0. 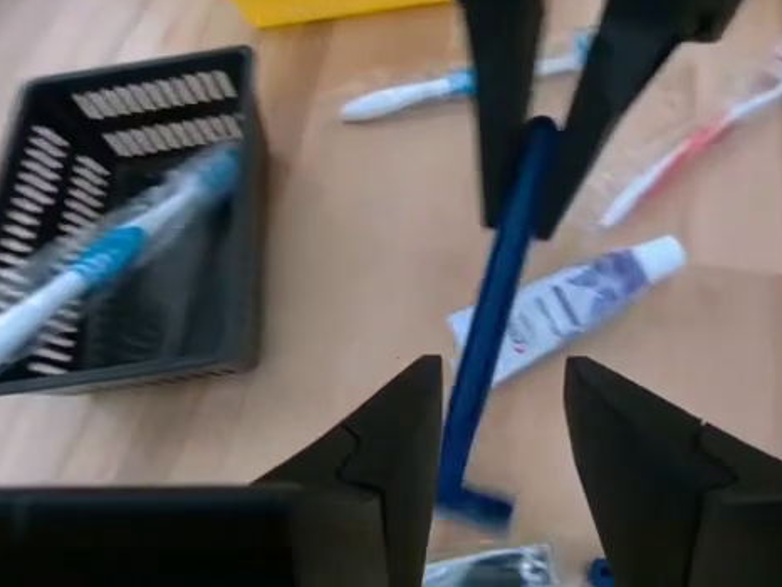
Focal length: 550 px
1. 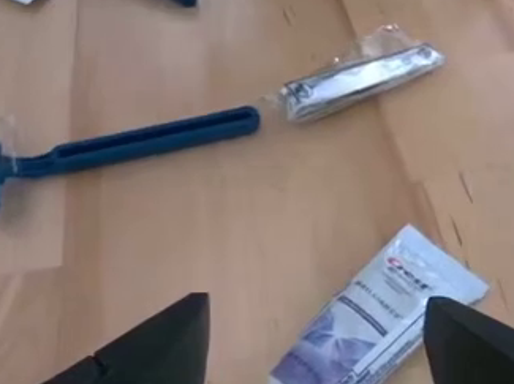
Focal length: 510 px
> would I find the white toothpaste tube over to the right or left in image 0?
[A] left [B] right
B
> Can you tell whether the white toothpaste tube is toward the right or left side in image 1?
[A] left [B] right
B
